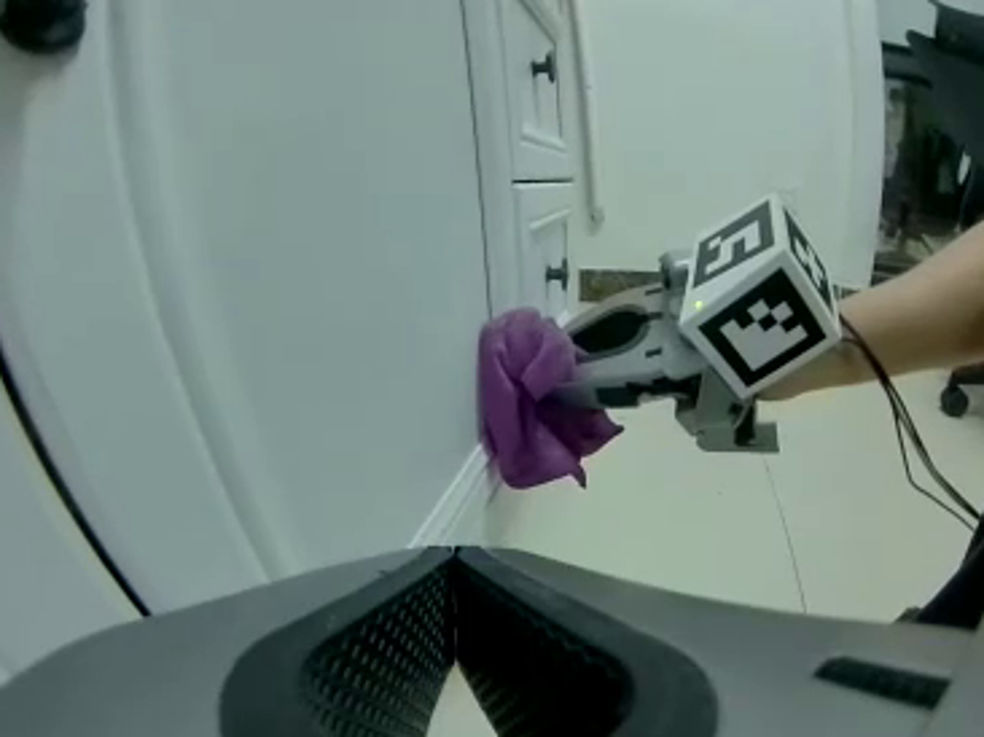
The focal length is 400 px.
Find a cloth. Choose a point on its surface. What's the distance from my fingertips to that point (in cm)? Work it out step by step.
Where the fingertips would meet: at (478, 544), depth ≈ 11.0 cm
Cloth: at (530, 402), depth ≈ 27.1 cm
Ahead = object depth − fingertip depth = 27.1 − 11.0 = 16.1 cm
Right of the fingertips ≈ 4.7 cm
Down from the fingertips ≈ -2.3 cm
Total distance = √(ahead² + right² + down²) = √(16.1² + 4.7² + (-2.3)²) = 16.9 cm
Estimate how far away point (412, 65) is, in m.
0.17
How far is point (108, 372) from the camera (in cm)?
7.1
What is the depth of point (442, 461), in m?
0.23
